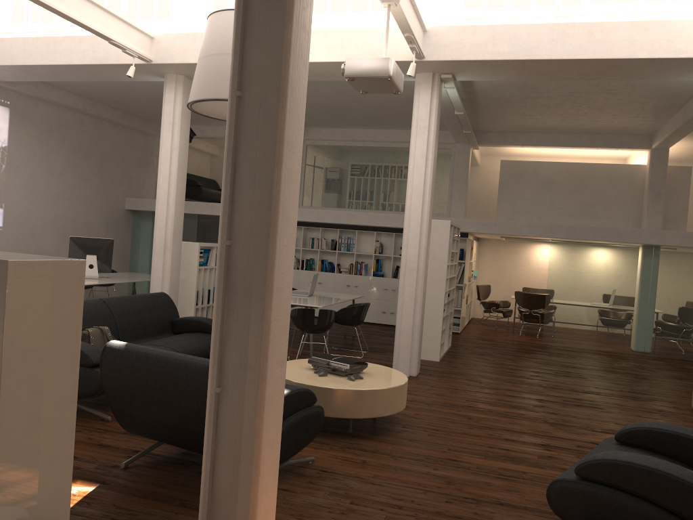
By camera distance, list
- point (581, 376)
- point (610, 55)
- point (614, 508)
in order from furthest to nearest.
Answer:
point (581, 376)
point (610, 55)
point (614, 508)

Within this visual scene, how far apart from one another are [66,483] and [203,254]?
937cm

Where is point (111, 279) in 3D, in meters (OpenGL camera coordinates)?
(-5.07, -0.43, -12.94)

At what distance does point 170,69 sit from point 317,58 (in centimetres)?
296

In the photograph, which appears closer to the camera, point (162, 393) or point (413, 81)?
point (162, 393)

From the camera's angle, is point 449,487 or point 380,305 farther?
point 380,305

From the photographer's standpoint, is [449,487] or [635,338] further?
[635,338]

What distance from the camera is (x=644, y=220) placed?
14794 millimetres

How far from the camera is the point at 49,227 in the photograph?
1508 centimetres

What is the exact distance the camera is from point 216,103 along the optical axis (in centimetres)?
706

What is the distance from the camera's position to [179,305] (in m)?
12.1

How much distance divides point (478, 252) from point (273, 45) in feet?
54.8

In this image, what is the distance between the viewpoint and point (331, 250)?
16509 mm

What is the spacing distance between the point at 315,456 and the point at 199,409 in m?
1.72

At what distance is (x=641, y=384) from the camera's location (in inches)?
423

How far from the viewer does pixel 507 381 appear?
10.1m

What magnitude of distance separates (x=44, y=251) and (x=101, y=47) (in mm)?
6382

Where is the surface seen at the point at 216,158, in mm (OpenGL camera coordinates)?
(-4857, 3772, -22373)

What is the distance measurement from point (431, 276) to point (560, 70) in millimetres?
4303

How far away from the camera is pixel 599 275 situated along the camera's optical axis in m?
14.6

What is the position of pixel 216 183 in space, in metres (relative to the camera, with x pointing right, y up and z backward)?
(-4.75, 2.80, -21.89)

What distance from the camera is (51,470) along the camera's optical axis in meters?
3.26

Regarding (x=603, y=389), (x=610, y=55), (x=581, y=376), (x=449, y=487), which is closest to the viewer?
(x=449, y=487)
